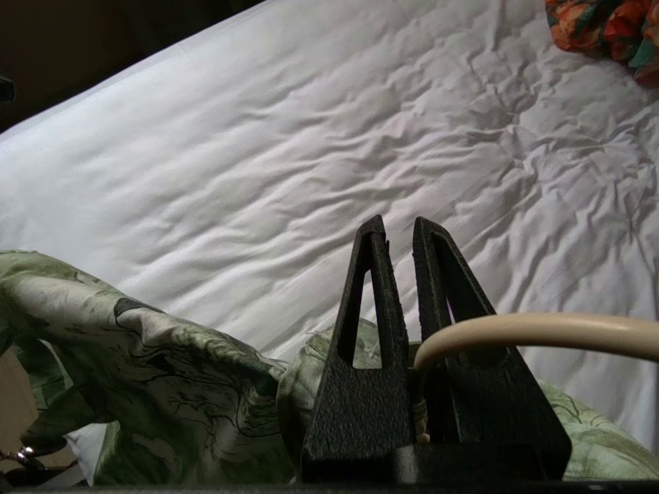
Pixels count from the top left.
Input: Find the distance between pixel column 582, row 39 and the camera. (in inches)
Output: 27 inches
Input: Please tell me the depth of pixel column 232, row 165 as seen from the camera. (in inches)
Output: 26 inches
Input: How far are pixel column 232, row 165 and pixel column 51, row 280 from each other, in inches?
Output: 19 inches
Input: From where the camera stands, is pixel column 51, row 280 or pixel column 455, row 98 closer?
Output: Pixel column 51, row 280
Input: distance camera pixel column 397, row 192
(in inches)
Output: 24 inches
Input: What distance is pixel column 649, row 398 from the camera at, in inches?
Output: 19 inches
